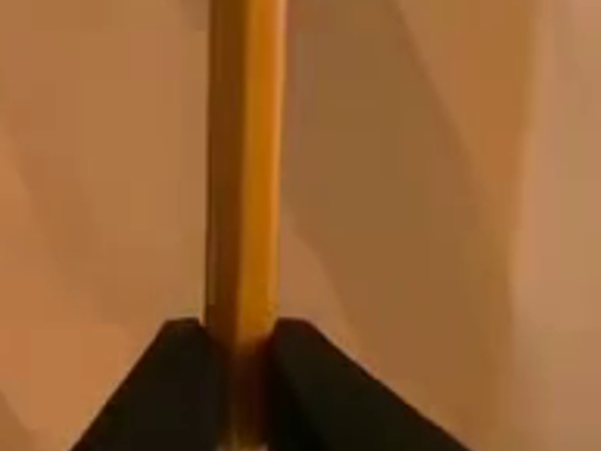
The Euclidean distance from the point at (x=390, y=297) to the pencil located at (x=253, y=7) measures nineteen centimetres.
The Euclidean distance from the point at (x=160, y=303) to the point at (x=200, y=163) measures four centimetres.
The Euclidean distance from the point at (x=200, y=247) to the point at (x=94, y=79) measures five centimetres.
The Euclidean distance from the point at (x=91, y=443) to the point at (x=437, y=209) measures twenty centimetres.
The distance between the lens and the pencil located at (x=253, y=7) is nine centimetres.
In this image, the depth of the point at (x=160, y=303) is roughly twenty-six centimetres.
